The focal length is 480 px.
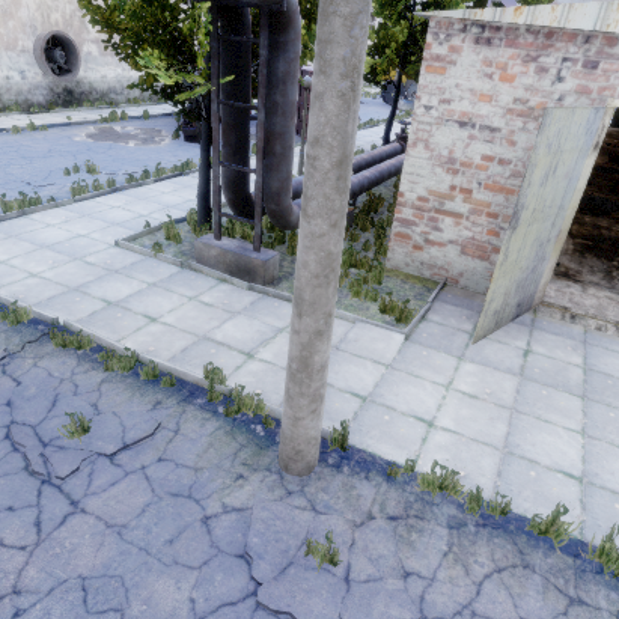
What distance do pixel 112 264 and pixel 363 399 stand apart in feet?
20.9

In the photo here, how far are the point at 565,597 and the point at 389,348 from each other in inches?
176

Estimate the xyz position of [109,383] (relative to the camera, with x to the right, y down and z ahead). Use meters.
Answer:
(-2.84, 1.07, 6.89)

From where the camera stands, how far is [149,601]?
421cm

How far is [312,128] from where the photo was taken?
13.0 ft

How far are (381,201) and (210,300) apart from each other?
8485 millimetres

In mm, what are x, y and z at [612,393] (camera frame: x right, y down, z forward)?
(4985, 1402, 7711)

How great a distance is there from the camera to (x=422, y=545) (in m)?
4.93

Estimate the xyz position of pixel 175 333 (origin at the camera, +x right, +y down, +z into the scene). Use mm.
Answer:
(-2251, 432, 8188)

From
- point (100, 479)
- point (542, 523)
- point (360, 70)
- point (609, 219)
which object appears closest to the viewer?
point (360, 70)

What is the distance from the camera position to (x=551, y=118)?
22.6ft

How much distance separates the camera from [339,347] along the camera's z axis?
8220 millimetres

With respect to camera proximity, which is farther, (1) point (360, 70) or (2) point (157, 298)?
(2) point (157, 298)

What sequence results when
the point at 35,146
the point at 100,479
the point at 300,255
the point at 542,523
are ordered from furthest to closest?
the point at 35,146 → the point at 100,479 → the point at 542,523 → the point at 300,255

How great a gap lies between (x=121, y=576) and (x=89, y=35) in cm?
2968

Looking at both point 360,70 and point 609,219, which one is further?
point 609,219

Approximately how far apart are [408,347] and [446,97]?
502 cm

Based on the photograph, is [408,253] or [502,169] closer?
[502,169]

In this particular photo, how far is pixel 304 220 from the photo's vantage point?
4.27m

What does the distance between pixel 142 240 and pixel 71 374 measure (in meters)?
5.36

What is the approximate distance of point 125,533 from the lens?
479 cm

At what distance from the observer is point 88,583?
4318 millimetres

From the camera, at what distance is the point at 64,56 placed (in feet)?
82.4
